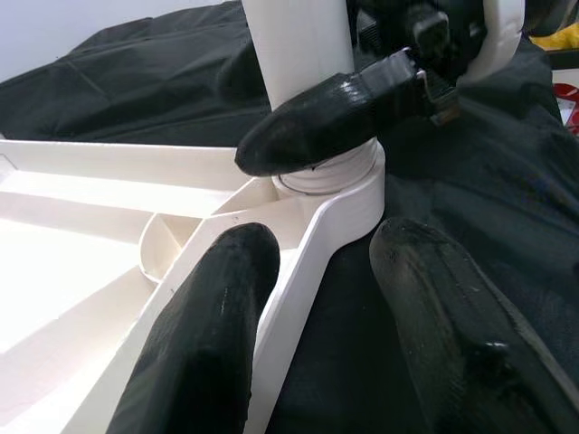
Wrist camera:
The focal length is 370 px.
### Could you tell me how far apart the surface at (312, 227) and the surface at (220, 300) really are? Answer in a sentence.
Measured point to point, the surface at (312, 227) and the surface at (220, 300) are 9.3 cm apart.

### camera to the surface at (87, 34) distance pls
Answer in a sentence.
The surface at (87, 34) is at a depth of 55.4 cm.

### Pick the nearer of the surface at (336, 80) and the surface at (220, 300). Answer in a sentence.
For the surface at (336, 80) versus the surface at (220, 300), closer to the camera is the surface at (220, 300).

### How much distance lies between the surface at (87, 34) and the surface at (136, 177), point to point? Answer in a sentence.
The Euclidean distance from the surface at (87, 34) to the surface at (136, 177) measures 44.0 cm.

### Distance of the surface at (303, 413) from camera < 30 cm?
Yes

